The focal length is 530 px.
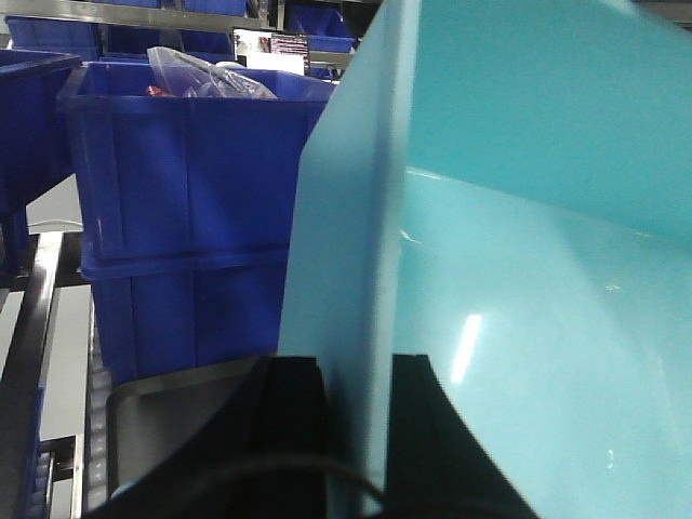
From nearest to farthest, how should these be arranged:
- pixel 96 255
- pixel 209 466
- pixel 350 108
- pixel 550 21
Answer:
pixel 209 466 < pixel 350 108 < pixel 550 21 < pixel 96 255

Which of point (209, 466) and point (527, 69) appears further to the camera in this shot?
point (527, 69)

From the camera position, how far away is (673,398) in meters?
0.239

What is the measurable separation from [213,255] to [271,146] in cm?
14.4

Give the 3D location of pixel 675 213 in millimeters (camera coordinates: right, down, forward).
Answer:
(168, -11, 265)

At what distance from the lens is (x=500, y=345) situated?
22.1 cm

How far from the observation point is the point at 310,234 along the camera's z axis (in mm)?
192

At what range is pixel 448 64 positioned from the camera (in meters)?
0.204

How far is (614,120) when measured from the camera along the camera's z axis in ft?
0.790

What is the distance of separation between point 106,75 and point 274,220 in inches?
12.21

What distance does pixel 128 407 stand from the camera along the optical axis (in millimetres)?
590

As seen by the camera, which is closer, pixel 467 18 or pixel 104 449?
pixel 467 18

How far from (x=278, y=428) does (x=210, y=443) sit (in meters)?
0.012

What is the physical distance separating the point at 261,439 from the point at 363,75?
0.108 m

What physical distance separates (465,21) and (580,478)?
18.0cm

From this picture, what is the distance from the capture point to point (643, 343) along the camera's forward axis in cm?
24.6

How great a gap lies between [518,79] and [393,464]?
0.604 ft

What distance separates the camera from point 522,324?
22.7cm

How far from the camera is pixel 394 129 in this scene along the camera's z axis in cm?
11.6

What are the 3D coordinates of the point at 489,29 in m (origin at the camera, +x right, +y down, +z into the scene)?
(0.057, -0.075, 0.196)

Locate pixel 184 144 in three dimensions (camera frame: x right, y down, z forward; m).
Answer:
(-0.152, -0.094, 0.545)

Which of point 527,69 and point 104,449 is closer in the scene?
point 527,69

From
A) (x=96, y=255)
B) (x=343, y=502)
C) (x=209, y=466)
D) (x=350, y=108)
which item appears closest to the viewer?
(x=209, y=466)
